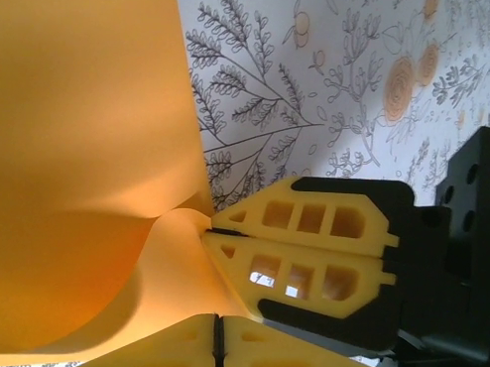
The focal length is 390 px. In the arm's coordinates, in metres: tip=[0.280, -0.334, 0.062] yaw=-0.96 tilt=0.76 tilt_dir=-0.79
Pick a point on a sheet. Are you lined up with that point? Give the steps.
Sheet: pixel (41, 131)
Spot straight below the gripper: (130, 271)
Offset right in the image ≈ -0.020 m
Offset up in the image ≈ 0.047 m
Image right, in the arm's axes = (cos(yaw), sin(yaw)) = (cos(-0.96), sin(-0.96)) = (0.574, -0.819)
Image up, in the arm's axes = (-sin(yaw), cos(yaw)) = (0.819, 0.574)
Move = offset right × image right + offset up × image up = -0.020 × (0.574, -0.819) + 0.047 × (0.819, 0.574) = (0.027, 0.043) m
New position = tip + move = (0.280, -0.334) + (0.027, 0.043) = (0.307, -0.291) m
Distance to move = √(0.027² + 0.043²) = 0.051 m
Lined up (within 0.02 m)? 0.051 ≥ 0.02, so no
